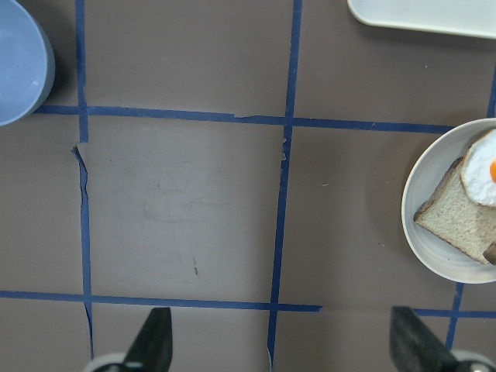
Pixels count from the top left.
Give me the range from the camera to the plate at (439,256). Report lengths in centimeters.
45.3
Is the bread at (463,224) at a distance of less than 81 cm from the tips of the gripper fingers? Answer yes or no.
Yes
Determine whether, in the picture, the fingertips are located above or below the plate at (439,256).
Below
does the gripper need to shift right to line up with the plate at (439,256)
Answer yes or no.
Yes
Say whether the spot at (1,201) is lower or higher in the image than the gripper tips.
Higher
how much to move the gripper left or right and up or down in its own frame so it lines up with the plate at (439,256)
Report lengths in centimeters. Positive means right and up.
(22.4, -6.2)
